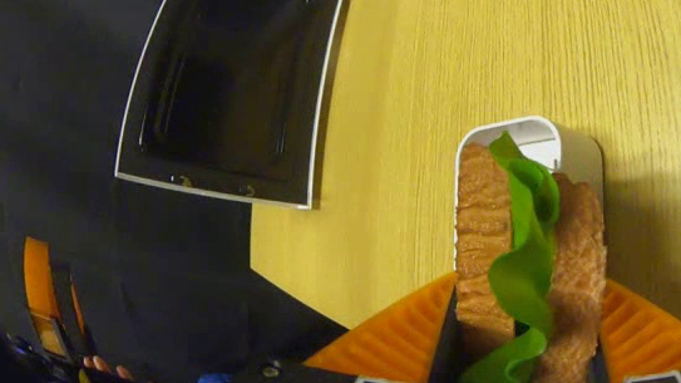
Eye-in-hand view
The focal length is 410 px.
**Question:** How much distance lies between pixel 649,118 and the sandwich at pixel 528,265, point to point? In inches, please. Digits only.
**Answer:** 5.4

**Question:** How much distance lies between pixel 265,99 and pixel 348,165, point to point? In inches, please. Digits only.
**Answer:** 5.6

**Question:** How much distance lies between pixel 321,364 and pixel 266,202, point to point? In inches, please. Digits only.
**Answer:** 15.6

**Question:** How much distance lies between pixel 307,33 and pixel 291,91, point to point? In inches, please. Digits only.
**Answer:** 3.6

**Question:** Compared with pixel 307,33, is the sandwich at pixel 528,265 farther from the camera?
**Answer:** no

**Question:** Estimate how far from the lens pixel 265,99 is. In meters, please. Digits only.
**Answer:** 0.482

